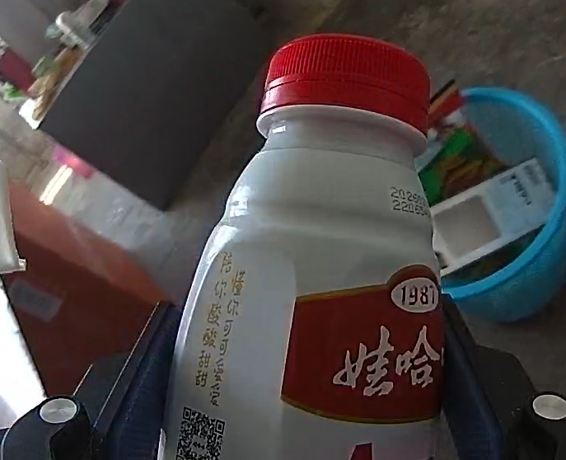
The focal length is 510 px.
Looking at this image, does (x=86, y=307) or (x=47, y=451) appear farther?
(x=86, y=307)

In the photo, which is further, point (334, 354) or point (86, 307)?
point (86, 307)

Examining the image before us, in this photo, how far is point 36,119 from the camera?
105.1 cm

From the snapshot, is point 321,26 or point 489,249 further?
point 321,26

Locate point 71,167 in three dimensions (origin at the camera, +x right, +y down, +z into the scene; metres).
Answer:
(-0.833, -0.230, 1.855)

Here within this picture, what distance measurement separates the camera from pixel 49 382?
84.1 centimetres

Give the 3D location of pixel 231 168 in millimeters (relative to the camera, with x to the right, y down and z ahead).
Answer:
(-120, -142, 1173)

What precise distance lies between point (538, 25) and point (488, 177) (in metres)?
0.436

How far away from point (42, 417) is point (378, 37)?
3.637ft

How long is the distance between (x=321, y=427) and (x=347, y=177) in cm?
4.7

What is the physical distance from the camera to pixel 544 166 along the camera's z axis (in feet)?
1.736

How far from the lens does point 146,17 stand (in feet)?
3.532

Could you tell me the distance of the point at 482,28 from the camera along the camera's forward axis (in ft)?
2.818

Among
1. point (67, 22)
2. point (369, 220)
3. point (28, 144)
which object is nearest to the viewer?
point (369, 220)

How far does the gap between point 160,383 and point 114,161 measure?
113.8cm

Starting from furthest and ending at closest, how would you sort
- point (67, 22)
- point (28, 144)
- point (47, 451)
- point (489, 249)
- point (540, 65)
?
point (28, 144) → point (67, 22) → point (540, 65) → point (489, 249) → point (47, 451)

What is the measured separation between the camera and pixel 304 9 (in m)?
1.311

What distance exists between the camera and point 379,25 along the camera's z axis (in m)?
1.070

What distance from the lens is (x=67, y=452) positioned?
7.3cm

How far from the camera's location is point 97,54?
104.6 centimetres

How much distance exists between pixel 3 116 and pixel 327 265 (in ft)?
8.083

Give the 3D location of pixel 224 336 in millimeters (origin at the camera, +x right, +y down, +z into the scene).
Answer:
(-11, 20, 92)

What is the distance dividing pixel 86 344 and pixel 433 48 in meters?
0.873
